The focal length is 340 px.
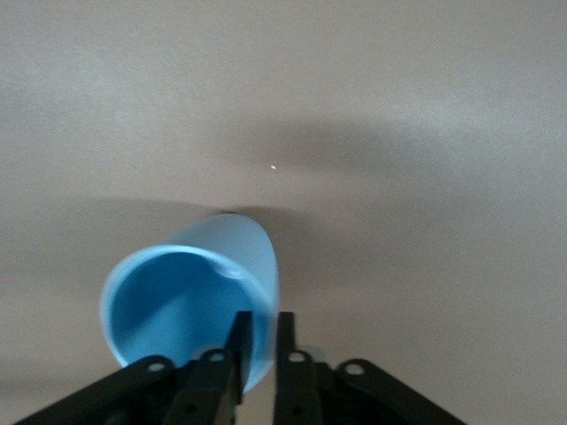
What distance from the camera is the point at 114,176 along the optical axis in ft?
0.768

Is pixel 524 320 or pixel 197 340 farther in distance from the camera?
pixel 524 320

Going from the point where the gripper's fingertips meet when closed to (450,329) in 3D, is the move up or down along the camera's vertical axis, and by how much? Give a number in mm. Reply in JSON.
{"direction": "down", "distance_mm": 38}

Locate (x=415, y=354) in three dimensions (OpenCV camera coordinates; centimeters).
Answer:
(11.5, 12.3, 30.4)

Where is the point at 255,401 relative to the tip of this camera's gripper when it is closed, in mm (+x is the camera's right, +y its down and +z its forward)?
(-16, 99, 132)

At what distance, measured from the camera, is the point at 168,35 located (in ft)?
0.708

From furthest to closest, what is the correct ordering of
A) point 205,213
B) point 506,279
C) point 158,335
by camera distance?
point 506,279, point 205,213, point 158,335

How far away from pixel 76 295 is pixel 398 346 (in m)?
0.264

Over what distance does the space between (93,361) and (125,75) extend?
21.6 cm

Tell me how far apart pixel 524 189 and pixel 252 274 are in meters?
0.242

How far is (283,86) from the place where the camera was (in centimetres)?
23.2

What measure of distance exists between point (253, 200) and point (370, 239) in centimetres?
9.6

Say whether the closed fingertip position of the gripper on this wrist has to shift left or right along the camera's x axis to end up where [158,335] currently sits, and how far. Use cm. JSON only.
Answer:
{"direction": "left", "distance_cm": 5.6}

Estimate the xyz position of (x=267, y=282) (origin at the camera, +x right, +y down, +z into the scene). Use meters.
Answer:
(-0.010, 0.033, 0.173)

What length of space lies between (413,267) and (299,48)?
18.9cm

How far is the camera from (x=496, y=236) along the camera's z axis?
0.282m

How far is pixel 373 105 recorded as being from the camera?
242 mm

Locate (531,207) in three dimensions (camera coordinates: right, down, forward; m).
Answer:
(0.201, -0.007, 0.279)

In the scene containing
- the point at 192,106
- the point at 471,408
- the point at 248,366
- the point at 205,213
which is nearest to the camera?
the point at 248,366

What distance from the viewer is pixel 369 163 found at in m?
0.253

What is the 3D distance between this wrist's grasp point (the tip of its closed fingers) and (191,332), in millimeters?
52

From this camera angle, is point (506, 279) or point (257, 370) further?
point (506, 279)

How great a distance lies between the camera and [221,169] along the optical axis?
24.1 centimetres

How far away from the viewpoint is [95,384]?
3.98 inches

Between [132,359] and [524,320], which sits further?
[524,320]

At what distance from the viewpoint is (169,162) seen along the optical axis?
0.774 feet

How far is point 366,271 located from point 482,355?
0.486 feet
